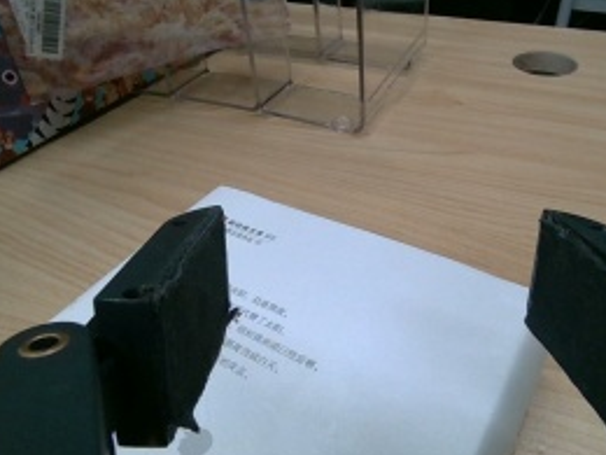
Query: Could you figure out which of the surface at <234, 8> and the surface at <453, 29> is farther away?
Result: It would be the surface at <453, 29>.
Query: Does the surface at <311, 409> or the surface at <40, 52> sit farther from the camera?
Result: The more distant is the surface at <40, 52>.
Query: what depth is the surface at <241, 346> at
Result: Depth: 16.6 centimetres.
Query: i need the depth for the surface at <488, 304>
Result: I'd estimate 16.7 centimetres.
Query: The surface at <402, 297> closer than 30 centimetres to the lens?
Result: Yep
